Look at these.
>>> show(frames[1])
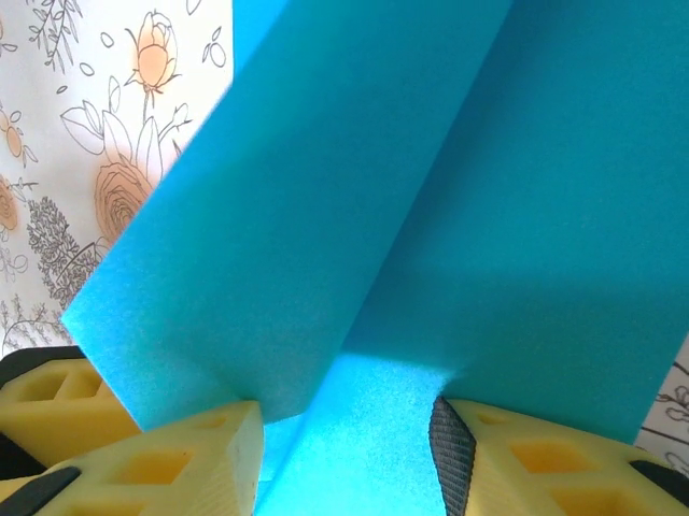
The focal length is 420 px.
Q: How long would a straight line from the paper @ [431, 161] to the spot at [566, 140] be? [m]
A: 0.020m.
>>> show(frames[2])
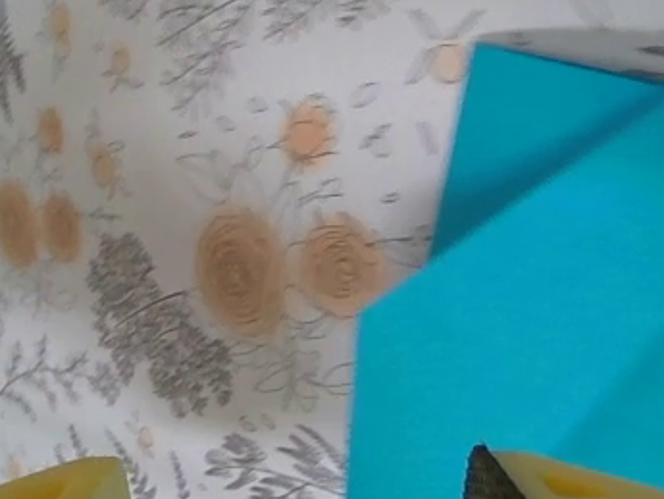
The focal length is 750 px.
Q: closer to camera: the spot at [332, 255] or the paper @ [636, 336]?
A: The paper @ [636, 336].
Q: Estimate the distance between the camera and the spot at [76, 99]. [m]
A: 0.281m.
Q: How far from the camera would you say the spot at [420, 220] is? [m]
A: 0.190m.
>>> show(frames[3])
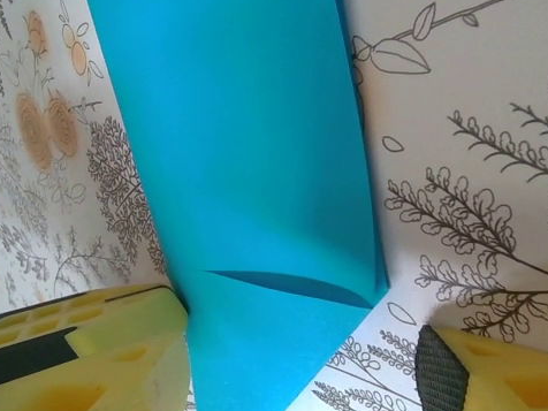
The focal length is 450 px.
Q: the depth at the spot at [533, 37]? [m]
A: 0.062m.
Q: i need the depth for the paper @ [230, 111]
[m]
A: 0.110m.
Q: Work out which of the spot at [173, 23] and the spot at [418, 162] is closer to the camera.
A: The spot at [418, 162].
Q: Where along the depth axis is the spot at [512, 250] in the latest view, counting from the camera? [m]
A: 0.074m.
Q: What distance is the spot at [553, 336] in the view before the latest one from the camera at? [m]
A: 0.155m.
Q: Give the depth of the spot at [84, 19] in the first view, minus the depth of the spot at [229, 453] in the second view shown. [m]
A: -0.135m.
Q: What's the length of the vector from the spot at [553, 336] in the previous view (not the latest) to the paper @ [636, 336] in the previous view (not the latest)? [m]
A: 0.015m.
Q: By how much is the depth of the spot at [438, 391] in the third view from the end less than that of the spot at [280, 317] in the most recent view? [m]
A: 0.041m.
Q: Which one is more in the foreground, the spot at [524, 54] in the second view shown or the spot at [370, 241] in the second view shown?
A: The spot at [524, 54] in the second view shown.
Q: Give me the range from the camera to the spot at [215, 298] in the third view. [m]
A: 0.144m.
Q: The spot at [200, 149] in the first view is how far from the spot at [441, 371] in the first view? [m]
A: 0.058m.
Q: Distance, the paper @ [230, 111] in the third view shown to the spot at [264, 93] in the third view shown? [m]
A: 0.013m.
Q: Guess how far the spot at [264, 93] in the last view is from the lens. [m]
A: 0.101m.
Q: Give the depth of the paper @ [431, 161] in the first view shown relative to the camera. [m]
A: 0.068m.
